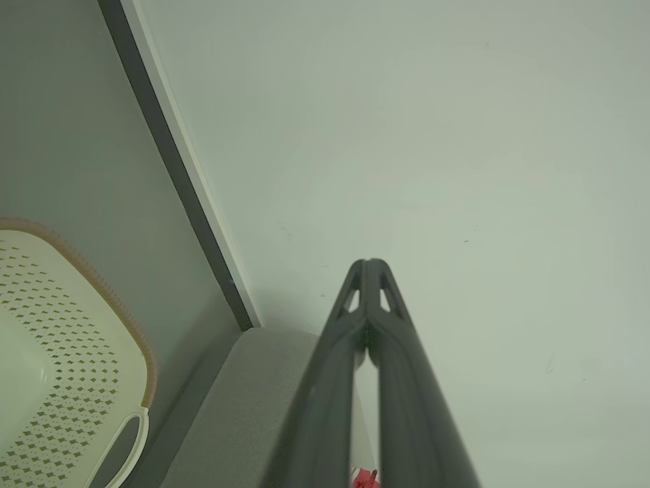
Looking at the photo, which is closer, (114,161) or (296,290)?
(114,161)

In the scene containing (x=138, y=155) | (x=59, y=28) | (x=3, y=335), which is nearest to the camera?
(x=3, y=335)

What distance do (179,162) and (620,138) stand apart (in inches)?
31.06

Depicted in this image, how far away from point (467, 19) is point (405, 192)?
28.2 centimetres

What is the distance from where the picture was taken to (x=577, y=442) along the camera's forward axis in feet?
2.696

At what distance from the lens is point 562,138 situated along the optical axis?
20.23 inches

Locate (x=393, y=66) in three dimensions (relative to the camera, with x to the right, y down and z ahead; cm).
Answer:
(10.9, -28.0, 51.8)

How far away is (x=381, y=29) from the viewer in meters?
0.497

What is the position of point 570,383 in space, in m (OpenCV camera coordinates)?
(0.618, 0.353, 0.733)

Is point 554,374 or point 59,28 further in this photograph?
point 554,374

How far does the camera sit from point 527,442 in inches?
34.20

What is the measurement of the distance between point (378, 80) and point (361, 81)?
27 millimetres

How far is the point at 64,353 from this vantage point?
431 mm

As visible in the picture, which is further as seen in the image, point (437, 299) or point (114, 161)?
point (437, 299)

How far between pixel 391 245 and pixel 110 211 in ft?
1.663

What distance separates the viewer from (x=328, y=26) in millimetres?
510

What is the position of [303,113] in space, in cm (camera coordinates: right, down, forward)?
(-3.3, -22.2, 58.0)

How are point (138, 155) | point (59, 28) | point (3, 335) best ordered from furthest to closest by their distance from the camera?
point (138, 155), point (59, 28), point (3, 335)

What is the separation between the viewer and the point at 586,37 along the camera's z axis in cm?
44.2

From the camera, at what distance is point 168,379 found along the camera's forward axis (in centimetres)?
66.6

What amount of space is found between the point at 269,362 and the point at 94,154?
1.584 ft

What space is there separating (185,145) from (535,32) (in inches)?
24.12

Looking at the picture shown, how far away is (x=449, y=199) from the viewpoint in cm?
60.5
